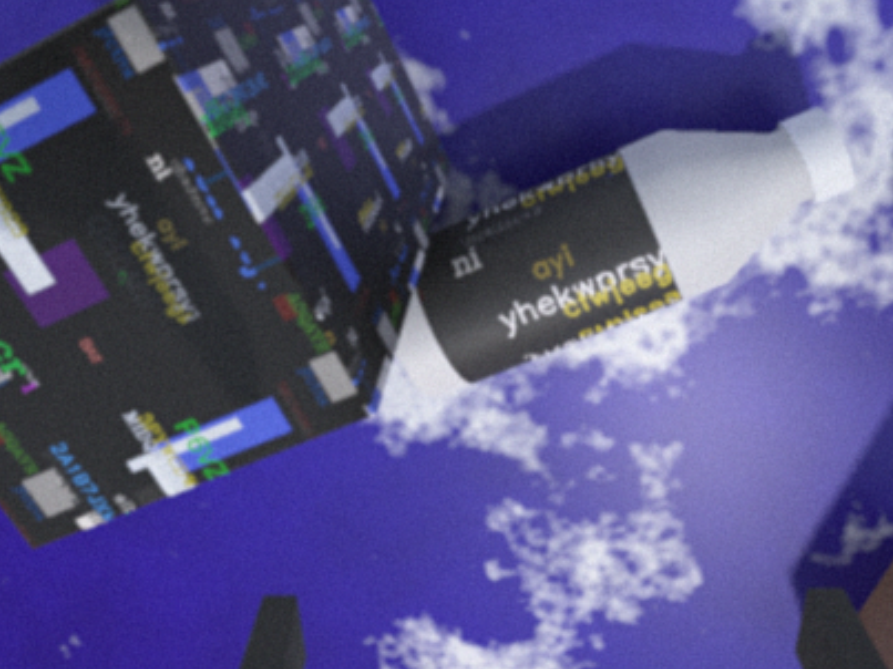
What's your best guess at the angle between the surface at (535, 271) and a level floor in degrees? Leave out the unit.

21

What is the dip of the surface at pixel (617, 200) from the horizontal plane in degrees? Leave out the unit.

44

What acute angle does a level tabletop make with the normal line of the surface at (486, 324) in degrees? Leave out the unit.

90

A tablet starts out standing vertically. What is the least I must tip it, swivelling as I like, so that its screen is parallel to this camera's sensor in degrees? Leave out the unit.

64

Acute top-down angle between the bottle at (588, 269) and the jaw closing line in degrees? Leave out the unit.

24

